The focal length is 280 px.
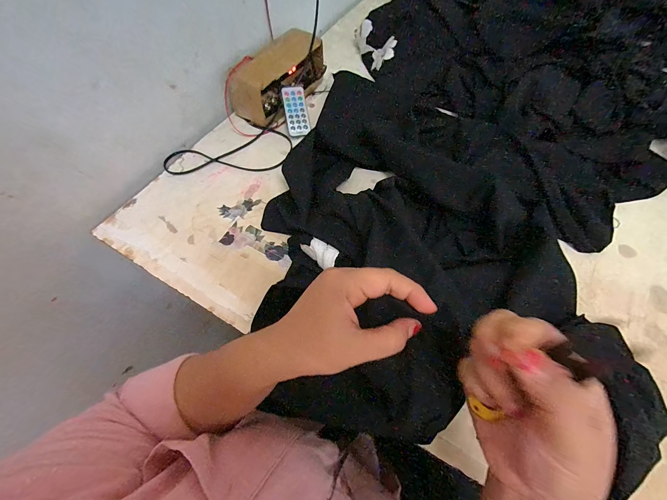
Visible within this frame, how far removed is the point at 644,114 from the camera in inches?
18.16

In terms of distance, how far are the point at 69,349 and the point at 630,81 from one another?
104.5 cm

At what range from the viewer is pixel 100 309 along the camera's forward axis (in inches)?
19.29

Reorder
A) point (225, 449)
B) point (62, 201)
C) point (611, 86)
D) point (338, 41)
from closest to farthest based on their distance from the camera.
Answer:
1. point (225, 449)
2. point (62, 201)
3. point (611, 86)
4. point (338, 41)

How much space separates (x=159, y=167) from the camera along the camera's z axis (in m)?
0.451

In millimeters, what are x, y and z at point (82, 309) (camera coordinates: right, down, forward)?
(-407, 96, 460)

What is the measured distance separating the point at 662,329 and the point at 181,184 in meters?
0.682

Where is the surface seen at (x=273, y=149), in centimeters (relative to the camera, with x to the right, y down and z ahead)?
(-10.1, -17.1, 48.1)

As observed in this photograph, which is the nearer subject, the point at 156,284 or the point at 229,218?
the point at 229,218

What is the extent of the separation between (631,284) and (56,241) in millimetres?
771

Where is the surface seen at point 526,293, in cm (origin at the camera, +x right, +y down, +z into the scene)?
(21.3, 4.8, 31.3)

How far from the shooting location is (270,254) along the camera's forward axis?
39.6 centimetres

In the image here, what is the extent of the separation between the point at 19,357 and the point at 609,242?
85.0 centimetres

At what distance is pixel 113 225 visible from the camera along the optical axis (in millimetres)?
406

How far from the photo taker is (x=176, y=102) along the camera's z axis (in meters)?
0.434

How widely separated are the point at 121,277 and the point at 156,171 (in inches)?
7.95

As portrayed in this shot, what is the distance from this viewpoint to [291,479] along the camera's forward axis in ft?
0.692

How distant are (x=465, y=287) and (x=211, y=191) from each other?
38.7cm

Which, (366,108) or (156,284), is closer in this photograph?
(366,108)

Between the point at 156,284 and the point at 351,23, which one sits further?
the point at 351,23

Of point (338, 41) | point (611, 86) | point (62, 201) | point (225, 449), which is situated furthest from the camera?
point (338, 41)

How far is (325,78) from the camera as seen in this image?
1.879ft

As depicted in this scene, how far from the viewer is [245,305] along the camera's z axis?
1.192ft
